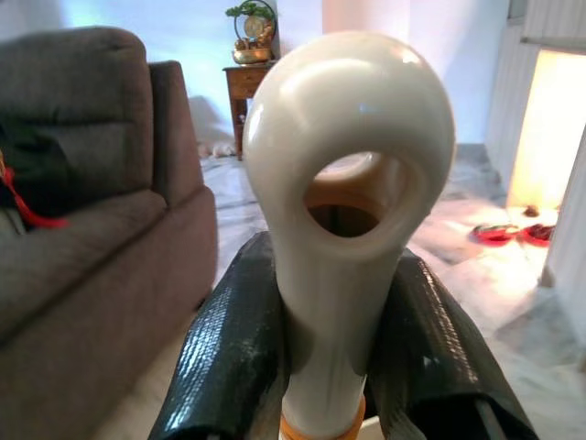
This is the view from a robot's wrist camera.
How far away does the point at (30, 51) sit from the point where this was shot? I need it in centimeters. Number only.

86.5

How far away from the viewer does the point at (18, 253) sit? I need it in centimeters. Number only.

81.0

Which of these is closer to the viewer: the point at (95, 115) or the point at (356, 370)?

point at (356, 370)

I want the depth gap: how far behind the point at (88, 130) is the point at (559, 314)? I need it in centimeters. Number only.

31.7

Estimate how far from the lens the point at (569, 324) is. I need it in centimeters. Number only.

111.7

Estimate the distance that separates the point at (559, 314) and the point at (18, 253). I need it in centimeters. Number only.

150.4

